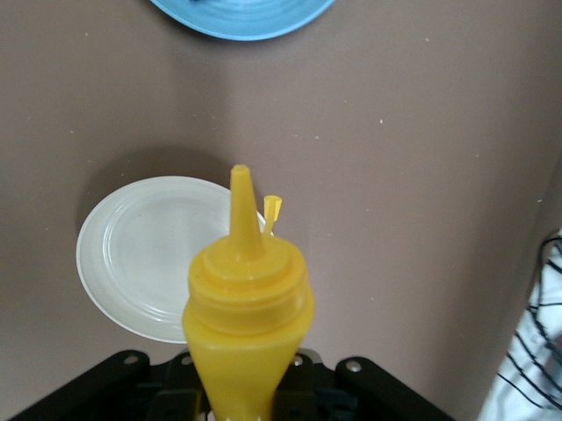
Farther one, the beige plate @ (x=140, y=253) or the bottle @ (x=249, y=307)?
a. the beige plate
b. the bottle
a. the beige plate
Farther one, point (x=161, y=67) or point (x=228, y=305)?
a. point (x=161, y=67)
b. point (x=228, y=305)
a. point (x=161, y=67)
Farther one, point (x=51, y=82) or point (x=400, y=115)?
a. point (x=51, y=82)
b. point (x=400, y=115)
b. point (x=400, y=115)
